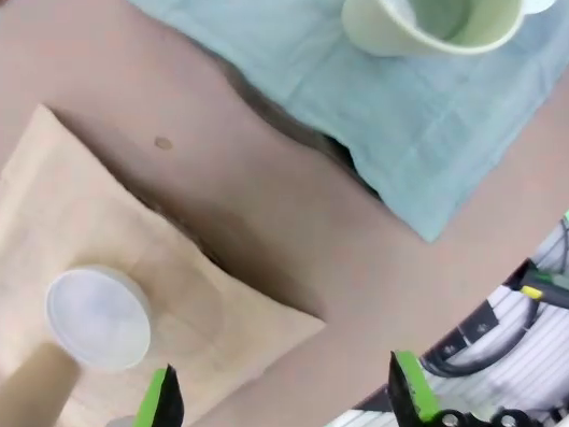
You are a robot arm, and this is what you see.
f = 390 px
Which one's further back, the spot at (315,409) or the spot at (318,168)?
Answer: The spot at (315,409)
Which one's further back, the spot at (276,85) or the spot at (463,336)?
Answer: The spot at (463,336)
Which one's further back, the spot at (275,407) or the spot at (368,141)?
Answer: The spot at (275,407)
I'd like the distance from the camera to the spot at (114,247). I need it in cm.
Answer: 36.1 cm
